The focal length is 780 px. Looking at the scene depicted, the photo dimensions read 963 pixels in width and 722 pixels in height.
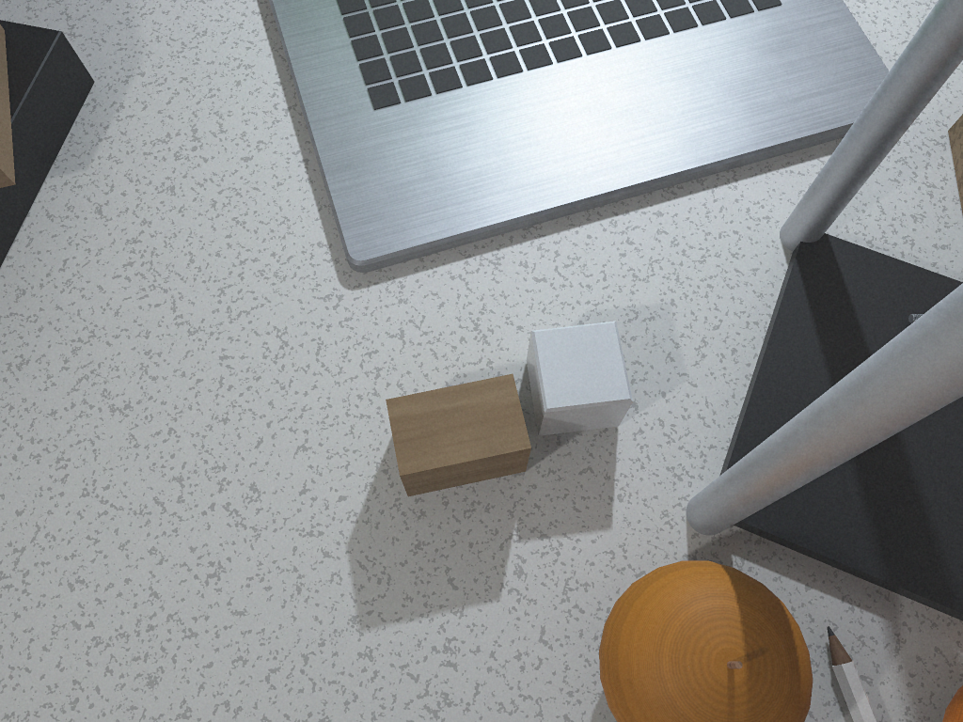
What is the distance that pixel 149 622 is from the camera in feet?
1.190

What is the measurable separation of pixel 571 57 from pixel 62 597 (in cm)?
40.0

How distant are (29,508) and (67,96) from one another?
23.8 centimetres

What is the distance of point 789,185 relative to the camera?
0.453 meters

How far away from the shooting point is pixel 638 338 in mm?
417

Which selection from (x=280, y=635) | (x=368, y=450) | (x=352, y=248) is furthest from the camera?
(x=352, y=248)

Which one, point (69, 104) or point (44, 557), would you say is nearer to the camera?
point (44, 557)

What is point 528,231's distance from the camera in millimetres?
441

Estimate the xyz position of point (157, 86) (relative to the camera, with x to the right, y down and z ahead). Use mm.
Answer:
(-198, -168, 477)

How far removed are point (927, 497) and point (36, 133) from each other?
0.505 m

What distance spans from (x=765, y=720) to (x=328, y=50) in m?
0.419

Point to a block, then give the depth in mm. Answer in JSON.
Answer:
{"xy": [459, 434], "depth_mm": 350}

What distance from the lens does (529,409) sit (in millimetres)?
402

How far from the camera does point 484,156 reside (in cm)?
44.5

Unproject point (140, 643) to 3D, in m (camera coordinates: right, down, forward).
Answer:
(-0.157, 0.130, 0.360)

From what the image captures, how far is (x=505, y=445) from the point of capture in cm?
34.9

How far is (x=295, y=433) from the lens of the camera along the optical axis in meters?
0.397

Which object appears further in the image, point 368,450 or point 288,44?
point 288,44
